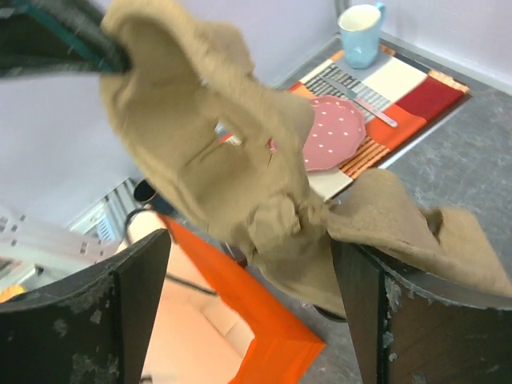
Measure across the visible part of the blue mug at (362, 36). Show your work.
Actual span ≈ 8.1 cm
Opposite edges: (340, 36), (379, 36)
Span in the image = 379 − 340 = 39 px
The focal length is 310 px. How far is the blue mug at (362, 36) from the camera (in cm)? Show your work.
Depth = focal length × actual span ÷ span in the image = 310 × 8.1 ÷ 39 = 64.4 cm
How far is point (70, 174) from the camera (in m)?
0.72
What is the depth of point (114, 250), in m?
0.51
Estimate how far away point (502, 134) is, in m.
0.55
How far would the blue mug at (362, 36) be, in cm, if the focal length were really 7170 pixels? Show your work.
Depth = focal length × actual span ÷ span in the image = 7170 × 8.1 ÷ 39 = 1489.2 cm
